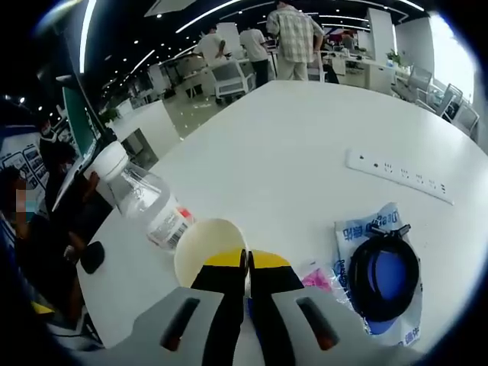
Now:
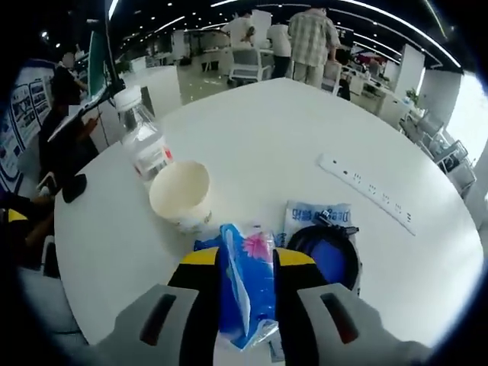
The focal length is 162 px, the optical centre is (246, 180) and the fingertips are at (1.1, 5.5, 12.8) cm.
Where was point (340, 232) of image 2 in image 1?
[396, 237]
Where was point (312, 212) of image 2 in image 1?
[363, 226]
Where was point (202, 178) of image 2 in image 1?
[232, 235]
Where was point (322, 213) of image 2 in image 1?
[373, 223]
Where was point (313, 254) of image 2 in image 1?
[376, 270]
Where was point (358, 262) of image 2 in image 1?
[417, 259]
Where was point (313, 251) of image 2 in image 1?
[376, 266]
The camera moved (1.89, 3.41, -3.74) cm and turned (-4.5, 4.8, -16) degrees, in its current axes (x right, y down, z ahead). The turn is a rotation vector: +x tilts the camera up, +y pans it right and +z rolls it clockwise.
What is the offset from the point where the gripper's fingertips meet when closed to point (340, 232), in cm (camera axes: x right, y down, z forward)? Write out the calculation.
In image 1: (396, 237)
Lens distortion: too large to triangulate
Depth ≈ 17.8 cm
Right of the camera ≈ 12.4 cm
Down from the camera ≈ 7.0 cm
From the fingertips = (right, down, depth) - fingertips = (12.4, 7.0, 17.8) - (1.1, 5.5, 12.8) = (11.3, 1.5, 5.0) cm
Would the fingertips close on that exact spot? no
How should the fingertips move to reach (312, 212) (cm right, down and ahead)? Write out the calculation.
In image 1: (363, 226)
Lens distortion: too large to triangulate
Depth ≈ 20.6 cm
Right of the camera ≈ 9.1 cm
Down from the camera ≈ 4.4 cm
From the fingertips = (right, down, depth) - fingertips = (9.1, 4.4, 20.6) - (1.1, 5.5, 12.8) = (8.0, -1.1, 7.8) cm
Would the fingertips close on that exact spot? no
